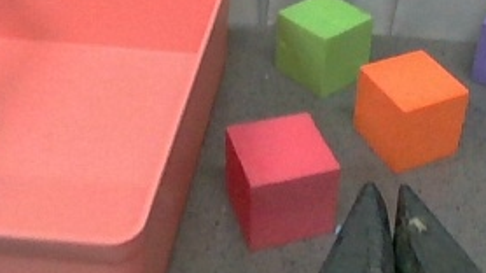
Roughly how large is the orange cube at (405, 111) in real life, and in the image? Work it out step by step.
True size ≈ 9.3 cm
Opposite edges: (356, 125), (467, 94)
Size in pixels = sqrt((467 - 356)^2 + (125 - 94)^2) = 115 px
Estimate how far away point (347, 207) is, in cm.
49.6
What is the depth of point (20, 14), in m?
0.637
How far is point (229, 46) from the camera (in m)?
0.672
